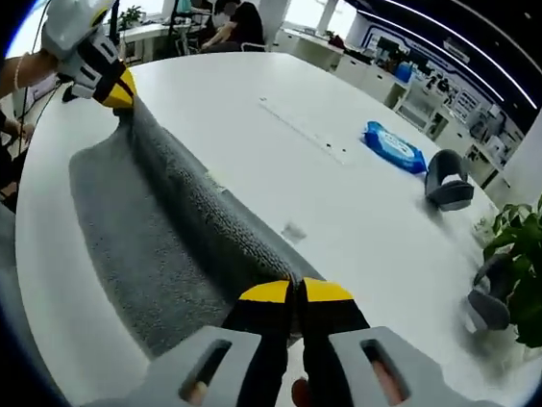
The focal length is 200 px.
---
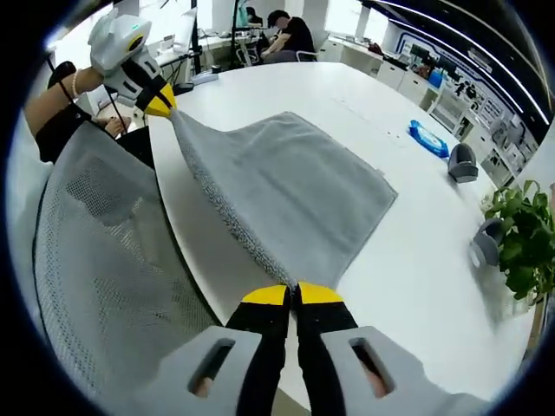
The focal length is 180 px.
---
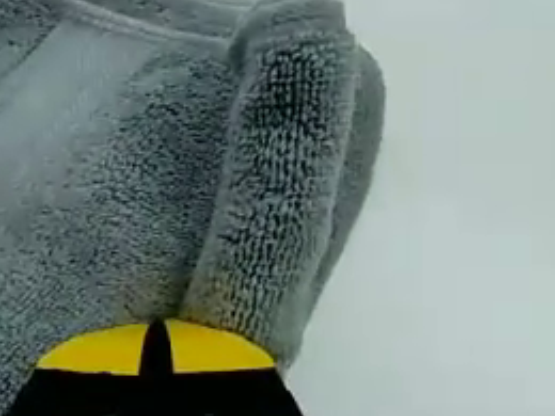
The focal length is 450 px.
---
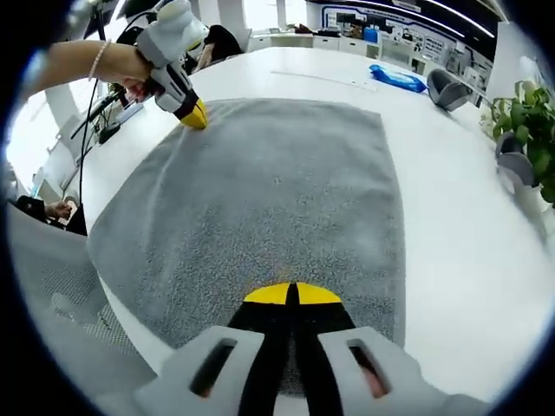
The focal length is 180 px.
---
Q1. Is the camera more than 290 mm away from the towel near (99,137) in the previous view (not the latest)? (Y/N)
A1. N

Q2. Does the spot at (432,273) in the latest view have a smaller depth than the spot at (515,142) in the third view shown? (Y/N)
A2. Y

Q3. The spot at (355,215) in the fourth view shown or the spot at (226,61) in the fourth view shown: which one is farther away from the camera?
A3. the spot at (226,61) in the fourth view shown

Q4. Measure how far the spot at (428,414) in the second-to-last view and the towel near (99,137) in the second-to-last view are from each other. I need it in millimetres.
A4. approx. 144 mm

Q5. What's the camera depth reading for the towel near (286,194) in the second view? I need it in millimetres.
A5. approx. 296 mm

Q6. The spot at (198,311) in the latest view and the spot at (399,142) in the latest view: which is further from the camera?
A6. the spot at (399,142) in the latest view

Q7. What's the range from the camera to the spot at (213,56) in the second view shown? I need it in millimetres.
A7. approx. 1900 mm

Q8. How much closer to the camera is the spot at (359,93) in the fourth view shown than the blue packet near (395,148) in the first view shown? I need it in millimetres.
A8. 80 mm

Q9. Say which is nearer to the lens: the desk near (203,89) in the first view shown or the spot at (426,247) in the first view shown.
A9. the spot at (426,247) in the first view shown

